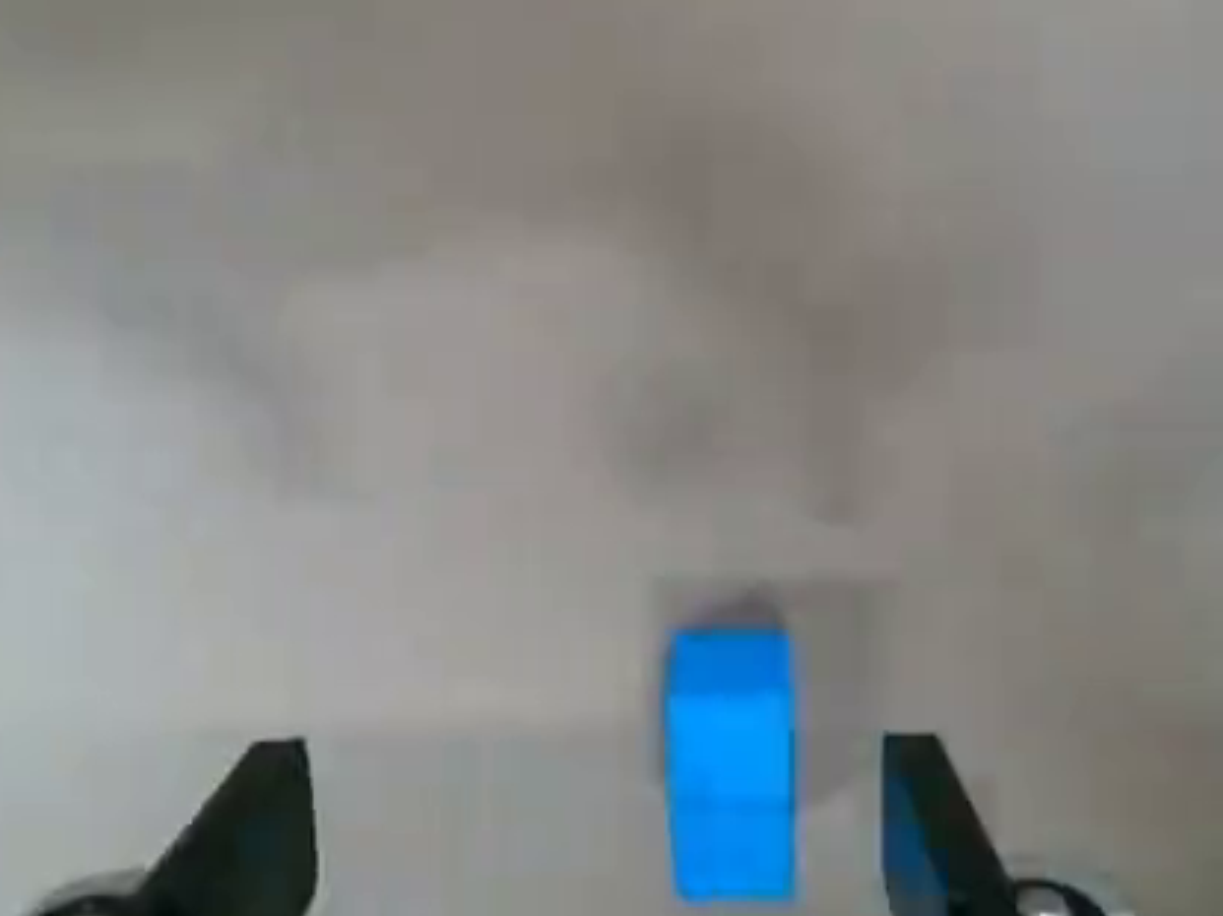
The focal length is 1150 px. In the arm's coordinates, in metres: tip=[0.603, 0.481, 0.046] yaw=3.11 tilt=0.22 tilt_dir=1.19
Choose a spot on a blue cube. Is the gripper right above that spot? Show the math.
Blue cube: pixel (734, 763)
Spot straight below the gripper: (634, 615)
Error right in the image ≈ 0.017 m
Error up in the image ≈ -0.010 m
Image right, in the arm's axes = (cos(yaw), sin(yaw)) = (cos(3.11), sin(3.11)) = (-1.000, 0.032)
Image up, in the arm's axes = (-sin(yaw), cos(yaw)) = (-0.032, -1.000)
Move = error right · image right + error up · image up = 0.017 · (-1.000, 0.032) + (-0.010) · (-0.032, -1.000) = (-0.017, 0.011) m
Goal = tip + move = (0.603, 0.481) + (-0.017, 0.011) = (0.586, 0.492) m
Length of the move = √((-0.017)² + 0.011²) = 0.02025 m
Lined up (within 0.02 m)? 0.02025 ≥ 0.02, so no
